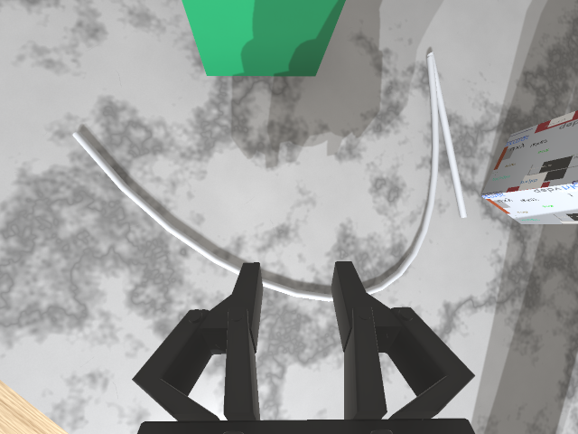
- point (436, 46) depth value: 193 mm
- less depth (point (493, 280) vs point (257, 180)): Point (257, 180)
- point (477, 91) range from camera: 198 mm
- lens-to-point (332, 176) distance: 174 mm
